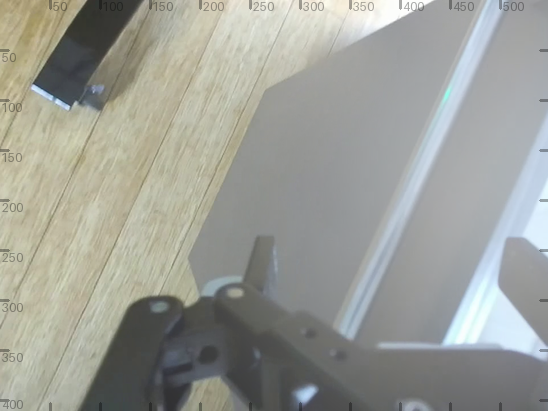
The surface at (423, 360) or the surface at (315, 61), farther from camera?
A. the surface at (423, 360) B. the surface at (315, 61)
B.
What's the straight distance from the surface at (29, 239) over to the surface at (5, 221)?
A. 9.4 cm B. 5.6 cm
B.
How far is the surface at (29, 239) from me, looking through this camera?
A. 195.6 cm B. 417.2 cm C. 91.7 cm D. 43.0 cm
C.
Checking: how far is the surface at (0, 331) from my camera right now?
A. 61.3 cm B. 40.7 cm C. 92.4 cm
C.
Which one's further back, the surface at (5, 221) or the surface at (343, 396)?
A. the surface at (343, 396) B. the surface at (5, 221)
B.
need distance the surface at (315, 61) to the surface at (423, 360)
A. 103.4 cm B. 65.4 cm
A.
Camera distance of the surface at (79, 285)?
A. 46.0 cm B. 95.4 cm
B.
